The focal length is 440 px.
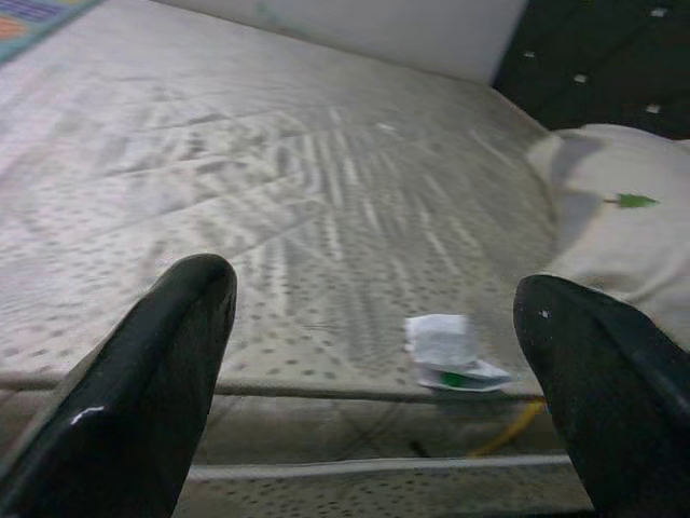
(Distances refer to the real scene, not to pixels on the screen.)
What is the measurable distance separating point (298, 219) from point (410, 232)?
0.150m

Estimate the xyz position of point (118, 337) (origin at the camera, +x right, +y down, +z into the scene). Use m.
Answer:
(-0.035, 0.012, 0.067)

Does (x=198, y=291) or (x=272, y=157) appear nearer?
(x=198, y=291)

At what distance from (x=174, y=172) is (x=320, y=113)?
39.2cm

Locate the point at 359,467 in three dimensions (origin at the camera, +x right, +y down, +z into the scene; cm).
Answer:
(0.7, 16.9, 35.9)

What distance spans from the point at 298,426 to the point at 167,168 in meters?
0.373

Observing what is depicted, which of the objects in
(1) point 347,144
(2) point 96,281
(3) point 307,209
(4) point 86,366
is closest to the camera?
(4) point 86,366

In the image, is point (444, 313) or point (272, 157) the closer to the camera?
point (444, 313)

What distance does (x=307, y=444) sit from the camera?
0.344m

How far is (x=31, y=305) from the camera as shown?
1.109ft

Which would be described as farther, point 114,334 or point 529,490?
point 529,490

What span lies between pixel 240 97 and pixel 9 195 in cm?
47.2

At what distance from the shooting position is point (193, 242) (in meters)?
0.449

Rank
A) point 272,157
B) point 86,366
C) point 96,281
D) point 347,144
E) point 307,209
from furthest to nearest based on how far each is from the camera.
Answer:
point 347,144 > point 272,157 > point 307,209 > point 96,281 > point 86,366

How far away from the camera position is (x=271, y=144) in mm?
685

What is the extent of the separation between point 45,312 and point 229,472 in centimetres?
18.7

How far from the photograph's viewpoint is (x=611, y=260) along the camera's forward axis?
1.725 feet

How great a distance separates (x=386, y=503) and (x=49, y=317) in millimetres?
337

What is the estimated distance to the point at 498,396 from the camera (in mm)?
389

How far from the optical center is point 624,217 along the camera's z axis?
553 millimetres

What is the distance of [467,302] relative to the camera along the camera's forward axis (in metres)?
0.491

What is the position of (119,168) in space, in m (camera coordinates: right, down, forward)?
(-0.274, -0.108, 0.520)

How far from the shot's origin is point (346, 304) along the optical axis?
0.434m
